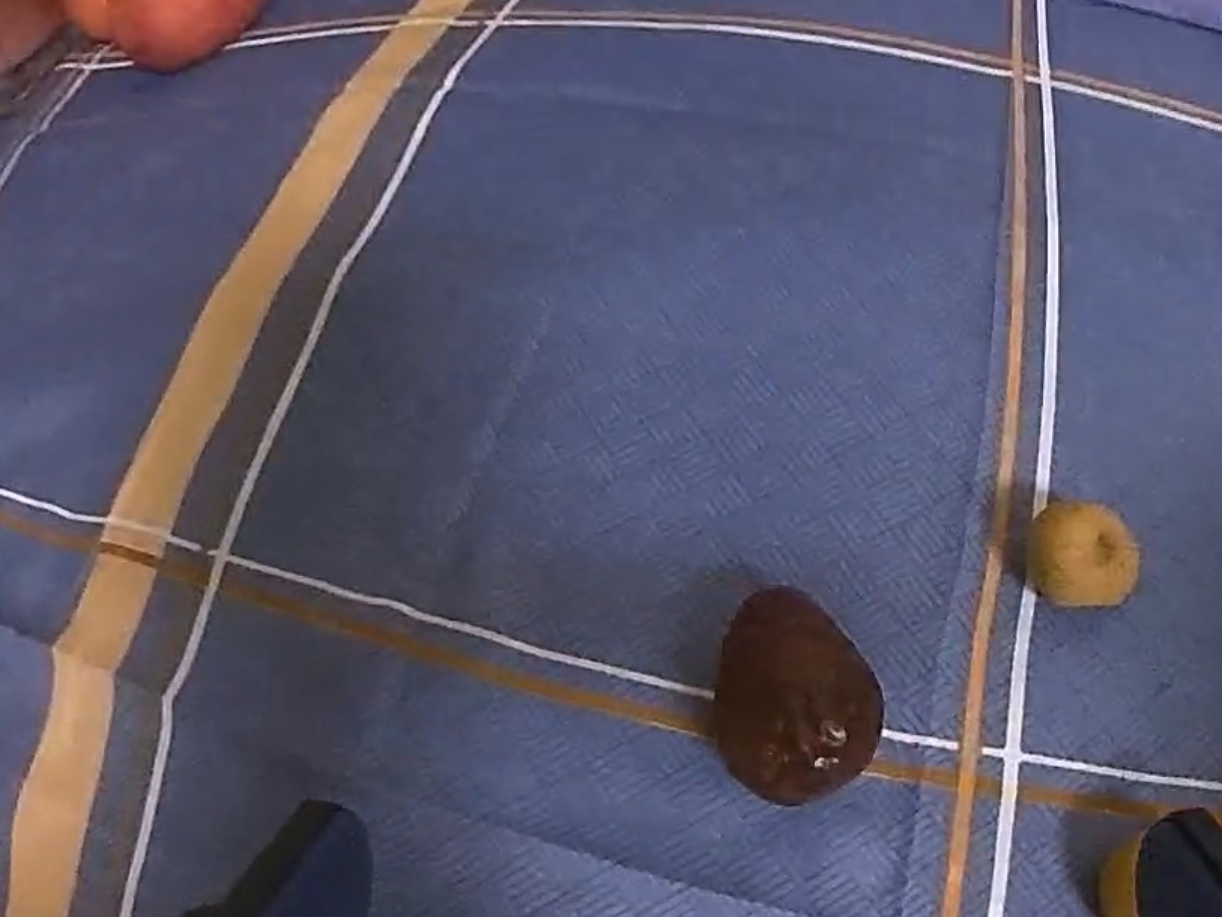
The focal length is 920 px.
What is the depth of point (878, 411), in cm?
22.2
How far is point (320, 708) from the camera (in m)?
0.20
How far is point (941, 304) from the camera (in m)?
0.23
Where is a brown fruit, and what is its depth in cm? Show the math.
Location: (792, 684)
Endpoints: (729, 624), (847, 781)
Size in pixels = √((847 − 729)² + (781 − 624)²) = 196 px
Actual size ≈ 3.8 cm
Depth = focal length × actual size / size in pixels = 920 × 3.8 / 196 = 17.8 cm
